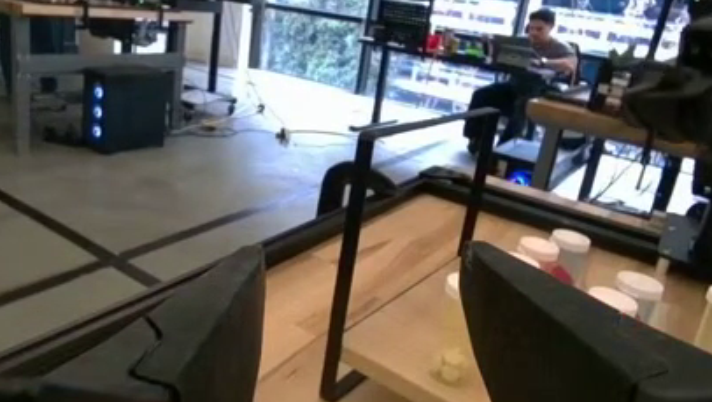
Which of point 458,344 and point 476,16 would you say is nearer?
point 458,344

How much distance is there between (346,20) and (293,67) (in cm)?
59.9

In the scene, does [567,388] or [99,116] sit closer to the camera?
[567,388]

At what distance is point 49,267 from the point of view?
1.858 meters

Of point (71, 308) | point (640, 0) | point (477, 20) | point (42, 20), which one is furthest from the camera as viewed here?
point (477, 20)

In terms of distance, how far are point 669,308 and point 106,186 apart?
8.087ft

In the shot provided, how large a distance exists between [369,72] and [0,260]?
3.126 m

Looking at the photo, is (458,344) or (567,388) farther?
(458,344)

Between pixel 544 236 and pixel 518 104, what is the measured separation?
2899 mm

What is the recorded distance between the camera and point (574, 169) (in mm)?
2693

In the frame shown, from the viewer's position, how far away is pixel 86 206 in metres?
2.343

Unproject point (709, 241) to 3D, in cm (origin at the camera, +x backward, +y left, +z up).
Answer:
(-66.3, -39.0, -4.3)

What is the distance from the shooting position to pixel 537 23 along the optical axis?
3.702m

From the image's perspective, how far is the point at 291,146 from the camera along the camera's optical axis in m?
3.584

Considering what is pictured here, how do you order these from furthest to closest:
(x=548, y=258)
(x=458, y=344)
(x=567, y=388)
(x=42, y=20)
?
(x=42, y=20) → (x=548, y=258) → (x=458, y=344) → (x=567, y=388)

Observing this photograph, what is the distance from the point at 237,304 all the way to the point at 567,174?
2.704m

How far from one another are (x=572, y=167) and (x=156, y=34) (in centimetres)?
235.4

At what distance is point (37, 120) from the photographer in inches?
122.40

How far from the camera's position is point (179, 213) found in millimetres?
2413

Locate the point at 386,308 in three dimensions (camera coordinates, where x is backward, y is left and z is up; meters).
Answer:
(-0.406, -0.020, -0.074)

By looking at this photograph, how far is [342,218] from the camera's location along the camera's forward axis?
0.629m

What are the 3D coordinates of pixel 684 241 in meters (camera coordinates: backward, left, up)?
(-0.702, -0.385, -0.046)

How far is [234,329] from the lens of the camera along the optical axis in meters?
0.081
